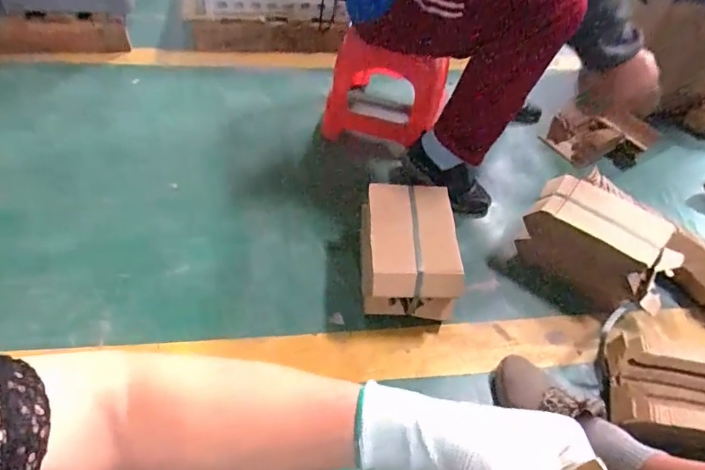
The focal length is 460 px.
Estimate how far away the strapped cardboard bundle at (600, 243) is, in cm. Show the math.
Edges: (541, 189), (673, 273)
Actual size ~ 32.1 cm
Size in pixels = sqrt((673 - 541)**2 + (273 - 189)**2) = 156 px
Distance from the camera = focal length * actual size / size in pixels = 460 * 32.1 / 156 = 94.7 cm
